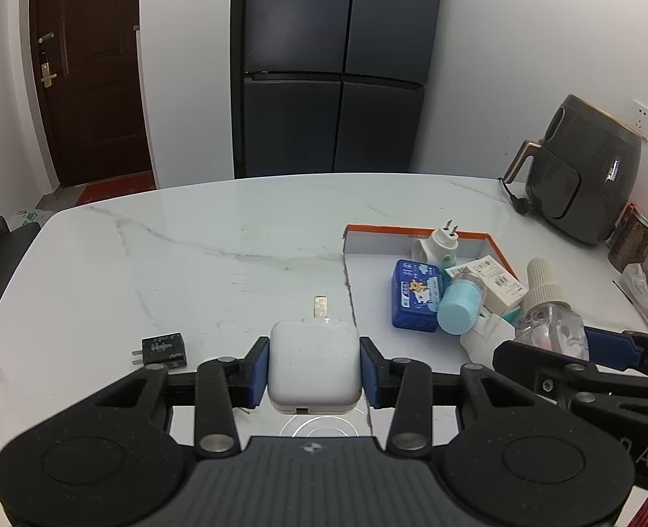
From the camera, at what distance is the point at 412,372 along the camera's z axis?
9.7 centimetres

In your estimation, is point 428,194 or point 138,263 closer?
point 138,263

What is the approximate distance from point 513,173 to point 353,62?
865 mm

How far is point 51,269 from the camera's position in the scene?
38.6 centimetres

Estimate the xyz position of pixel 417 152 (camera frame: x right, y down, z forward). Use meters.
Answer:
(0.480, -0.566, 1.563)

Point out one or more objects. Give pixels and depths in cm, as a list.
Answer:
- dark grey air fryer (588,173): 48.6 cm
- white printed carton (494,280): 36.5 cm
- small black plug adapter (163,349): 29.8 cm
- white marble-veined table (194,252): 44.3 cm
- blue printed rectangular pack (417,298): 36.7 cm
- white square plastic charger (314,368): 13.1 cm

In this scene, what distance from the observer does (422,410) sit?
71 millimetres

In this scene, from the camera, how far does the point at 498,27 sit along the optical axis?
83.7cm

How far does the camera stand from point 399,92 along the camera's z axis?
129.1 cm

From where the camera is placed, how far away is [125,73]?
60.10 inches

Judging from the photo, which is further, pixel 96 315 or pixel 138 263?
pixel 138 263

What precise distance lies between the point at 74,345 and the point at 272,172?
1224 mm

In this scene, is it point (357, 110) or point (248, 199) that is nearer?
point (248, 199)

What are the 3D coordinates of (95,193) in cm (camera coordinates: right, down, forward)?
(-157.1, -49.7, 182.7)

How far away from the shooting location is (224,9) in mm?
874

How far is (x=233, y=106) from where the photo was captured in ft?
3.83

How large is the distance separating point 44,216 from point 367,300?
1.91 metres

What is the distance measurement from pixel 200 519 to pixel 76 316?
0.42 m
